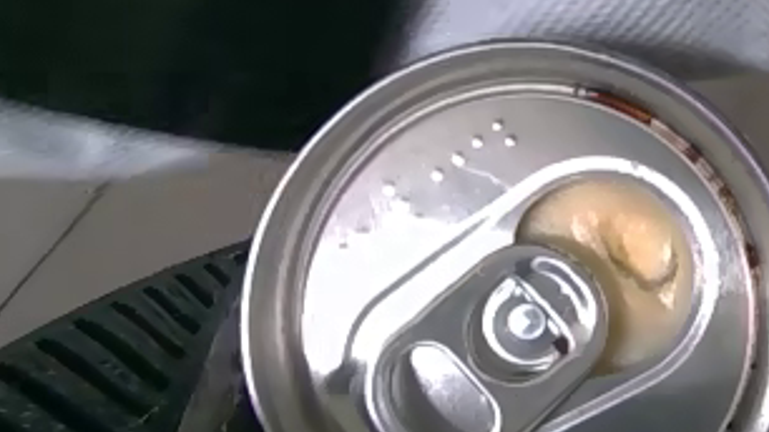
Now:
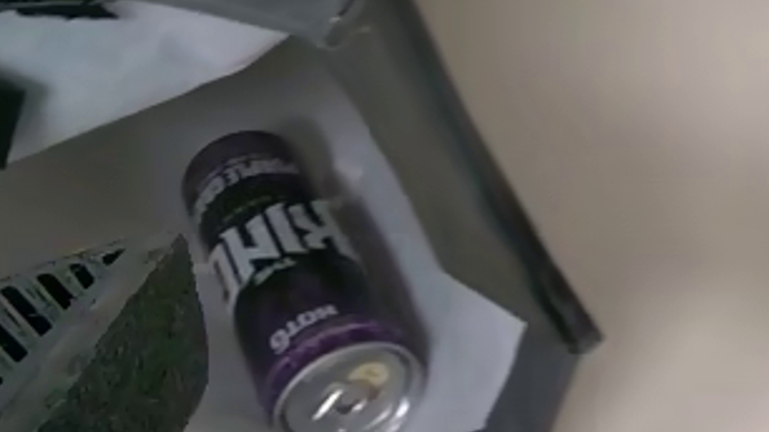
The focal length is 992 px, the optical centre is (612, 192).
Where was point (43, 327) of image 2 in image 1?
on the gripper
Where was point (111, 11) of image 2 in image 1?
out of view
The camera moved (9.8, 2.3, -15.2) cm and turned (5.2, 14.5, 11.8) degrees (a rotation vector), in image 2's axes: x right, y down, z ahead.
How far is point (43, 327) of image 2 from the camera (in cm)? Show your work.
Same point in image 1: it moves with the camera, so can't triangulate
Depth: about 9.2 cm
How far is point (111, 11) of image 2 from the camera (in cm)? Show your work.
Same point in image 1: out of view, so can't triangulate
Depth: about 26.0 cm
